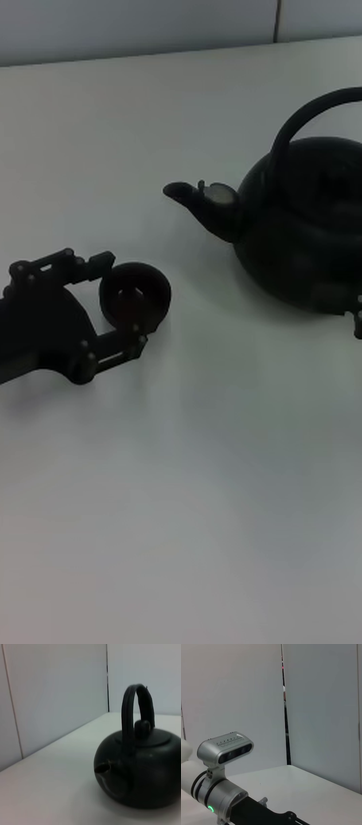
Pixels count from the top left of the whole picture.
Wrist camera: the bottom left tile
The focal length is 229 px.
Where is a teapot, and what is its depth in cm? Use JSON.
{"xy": [150, 774], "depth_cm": 26.5}
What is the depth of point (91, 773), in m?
0.403
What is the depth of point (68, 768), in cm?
42.7
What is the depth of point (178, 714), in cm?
70.6
